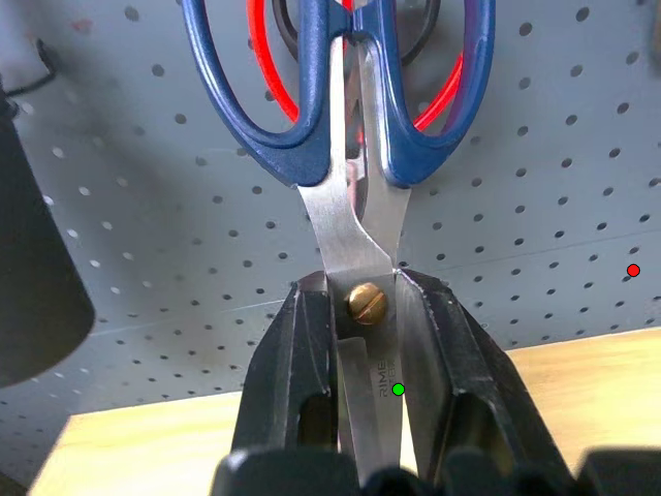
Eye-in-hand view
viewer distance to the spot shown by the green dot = 10.4 cm
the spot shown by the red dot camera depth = 25.7 cm
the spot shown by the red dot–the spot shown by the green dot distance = 23.5 cm
